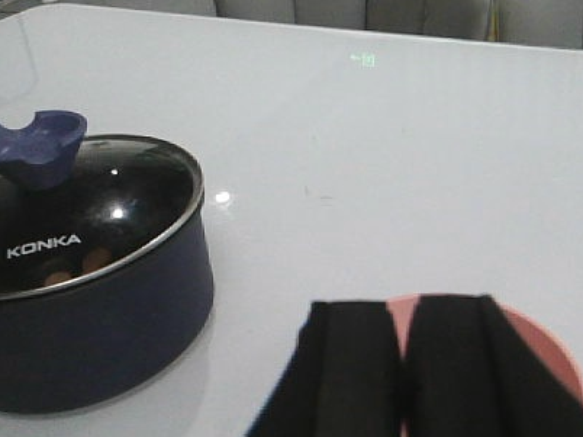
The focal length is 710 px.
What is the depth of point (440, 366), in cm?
9.9
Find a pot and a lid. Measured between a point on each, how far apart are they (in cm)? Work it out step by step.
Pot: at (68, 279), depth ≈ 36.1 cm
Lid: at (5, 238), depth ≈ 38.6 cm
Gap across the image ≈ 4.8 cm
Depth gap = 38.6 - 36.1 = 2.5 cm
Total distance = √(gap across the image² + depth gap²) = √(4.8² + 2.5²) = 5.4 cm
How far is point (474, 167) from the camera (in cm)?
62.7
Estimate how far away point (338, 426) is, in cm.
8.4
